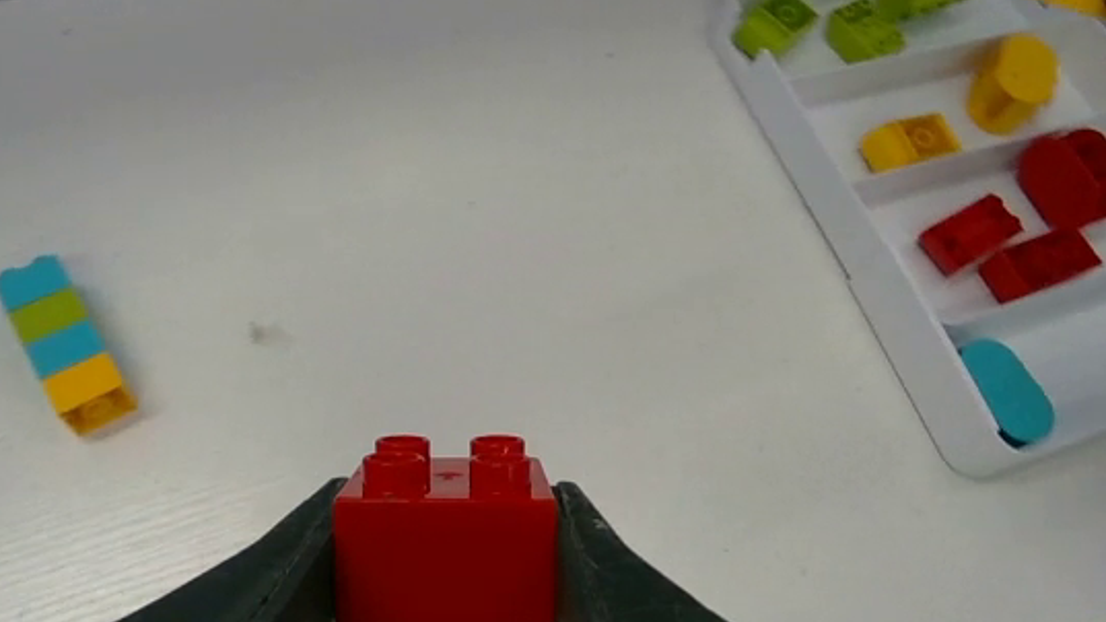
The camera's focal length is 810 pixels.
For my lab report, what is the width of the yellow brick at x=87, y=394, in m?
0.030 m
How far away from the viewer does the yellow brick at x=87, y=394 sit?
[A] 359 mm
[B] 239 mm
A
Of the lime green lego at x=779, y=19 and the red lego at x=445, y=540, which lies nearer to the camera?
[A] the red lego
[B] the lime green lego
A
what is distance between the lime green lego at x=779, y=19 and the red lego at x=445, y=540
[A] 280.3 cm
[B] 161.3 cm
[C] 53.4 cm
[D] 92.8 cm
C
